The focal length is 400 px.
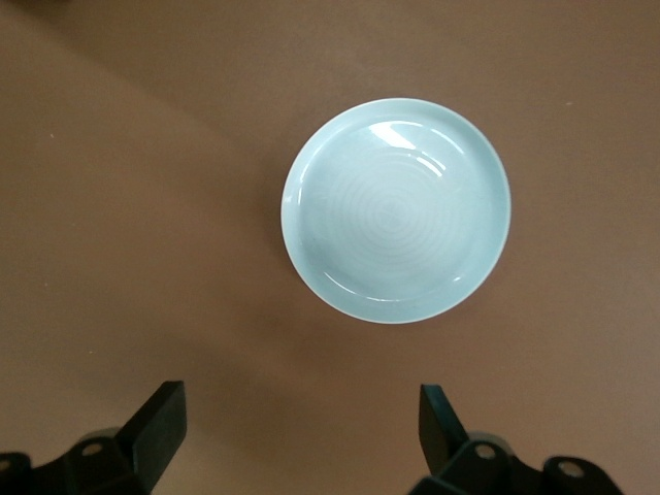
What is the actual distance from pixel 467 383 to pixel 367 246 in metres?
0.165

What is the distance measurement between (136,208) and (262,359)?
0.584ft

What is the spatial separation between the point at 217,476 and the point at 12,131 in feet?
1.252

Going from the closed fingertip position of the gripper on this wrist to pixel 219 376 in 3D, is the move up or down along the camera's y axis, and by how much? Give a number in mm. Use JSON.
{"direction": "down", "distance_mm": 65}

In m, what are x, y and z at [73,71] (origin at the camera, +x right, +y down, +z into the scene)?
(-0.211, -0.144, 0.321)

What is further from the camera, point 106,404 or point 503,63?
point 106,404

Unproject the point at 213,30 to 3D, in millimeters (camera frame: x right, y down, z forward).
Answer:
(-92, -170, 308)

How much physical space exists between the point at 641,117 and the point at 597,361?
0.214 meters

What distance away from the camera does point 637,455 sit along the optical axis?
386 mm

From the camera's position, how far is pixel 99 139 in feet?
1.097

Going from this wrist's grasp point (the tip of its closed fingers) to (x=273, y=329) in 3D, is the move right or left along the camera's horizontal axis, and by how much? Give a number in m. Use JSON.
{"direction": "left", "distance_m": 0.044}

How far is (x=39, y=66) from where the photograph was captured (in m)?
0.322

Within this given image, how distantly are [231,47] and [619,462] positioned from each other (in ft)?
1.711

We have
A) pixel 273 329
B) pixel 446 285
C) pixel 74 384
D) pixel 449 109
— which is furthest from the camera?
pixel 74 384

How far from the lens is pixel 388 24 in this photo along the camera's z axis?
301 mm

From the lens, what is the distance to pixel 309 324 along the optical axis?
0.368 meters

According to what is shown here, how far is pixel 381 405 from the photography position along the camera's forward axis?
0.387 meters

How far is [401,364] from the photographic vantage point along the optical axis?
0.374 metres

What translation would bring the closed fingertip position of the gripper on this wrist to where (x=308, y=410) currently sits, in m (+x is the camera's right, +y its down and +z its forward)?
(-0.013, 0.100, 0.228)

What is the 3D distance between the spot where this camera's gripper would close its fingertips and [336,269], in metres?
0.190

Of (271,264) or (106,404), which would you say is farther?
(106,404)

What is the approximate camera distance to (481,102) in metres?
0.313

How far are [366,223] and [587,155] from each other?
18.5cm

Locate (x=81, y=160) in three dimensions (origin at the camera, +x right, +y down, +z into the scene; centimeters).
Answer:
(-21.5, -7.6, 34.0)

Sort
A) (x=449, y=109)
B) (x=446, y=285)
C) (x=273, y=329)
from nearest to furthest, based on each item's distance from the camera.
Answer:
(x=449, y=109) → (x=446, y=285) → (x=273, y=329)

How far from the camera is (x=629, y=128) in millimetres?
311

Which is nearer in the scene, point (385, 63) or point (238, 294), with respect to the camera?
point (385, 63)
